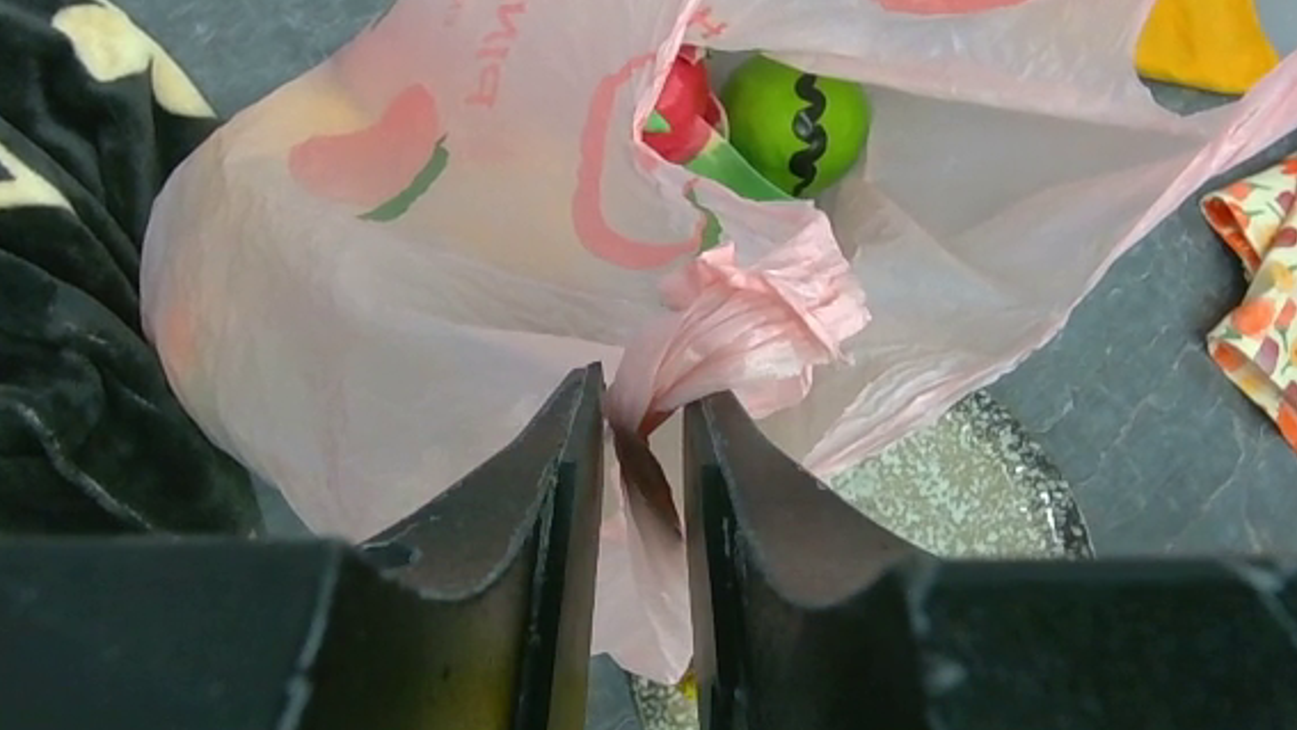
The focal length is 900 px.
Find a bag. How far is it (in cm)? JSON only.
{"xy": [438, 225], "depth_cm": 29.4}
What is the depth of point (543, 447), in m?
0.11
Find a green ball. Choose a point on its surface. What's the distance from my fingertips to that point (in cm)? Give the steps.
Where the fingertips would meet: at (640, 385), depth ≈ 14.9 cm
Green ball: at (799, 122), depth ≈ 45.7 cm
Ahead = object depth - fingertip depth = 45.7 - 14.9 = 30.8 cm
Right of the fingertips ≈ 7.7 cm
Down from the fingertips ≈ -9.5 cm
Total distance = √(ahead² + right² + down²) = √(30.8² + 7.7² + (-9.5)²) = 33.1 cm
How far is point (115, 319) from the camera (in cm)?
33.7
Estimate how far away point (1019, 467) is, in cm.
51.3
